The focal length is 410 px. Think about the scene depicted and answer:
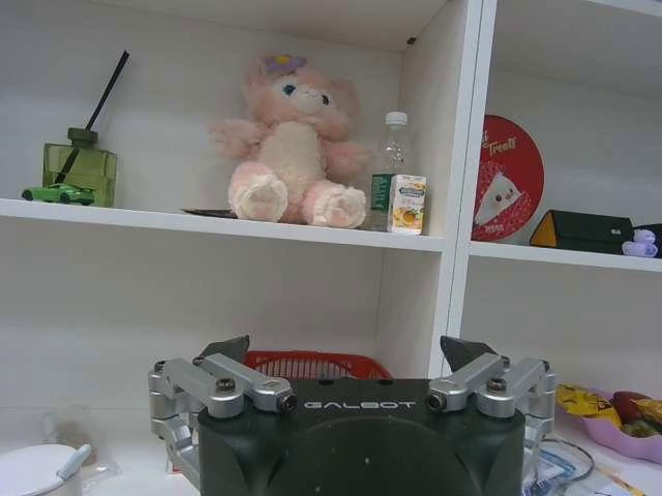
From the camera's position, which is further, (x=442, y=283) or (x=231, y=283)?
(x=231, y=283)

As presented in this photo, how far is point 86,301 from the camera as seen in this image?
66.7 centimetres

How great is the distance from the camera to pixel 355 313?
74.6 centimetres

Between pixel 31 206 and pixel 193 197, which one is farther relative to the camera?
pixel 193 197

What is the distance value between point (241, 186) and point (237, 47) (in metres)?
0.316

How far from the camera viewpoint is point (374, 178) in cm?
60.6

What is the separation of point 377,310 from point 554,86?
55.2cm

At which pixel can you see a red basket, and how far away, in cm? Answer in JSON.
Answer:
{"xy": [317, 364], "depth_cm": 73.0}

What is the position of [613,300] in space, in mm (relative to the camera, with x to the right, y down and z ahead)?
(601, 103, 839)

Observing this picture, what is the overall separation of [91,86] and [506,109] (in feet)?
2.388

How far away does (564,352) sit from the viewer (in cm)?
83.1

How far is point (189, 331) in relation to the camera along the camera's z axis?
0.697 metres

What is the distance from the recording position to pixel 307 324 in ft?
2.402

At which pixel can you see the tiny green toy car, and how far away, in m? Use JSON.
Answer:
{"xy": [57, 194], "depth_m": 0.480}

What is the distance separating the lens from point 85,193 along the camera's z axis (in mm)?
490

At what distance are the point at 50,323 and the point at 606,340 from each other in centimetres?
106.3

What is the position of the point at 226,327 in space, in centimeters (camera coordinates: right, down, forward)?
(-17.6, 13.3, 70.7)

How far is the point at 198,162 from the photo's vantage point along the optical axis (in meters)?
0.681

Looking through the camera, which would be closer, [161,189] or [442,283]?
[442,283]
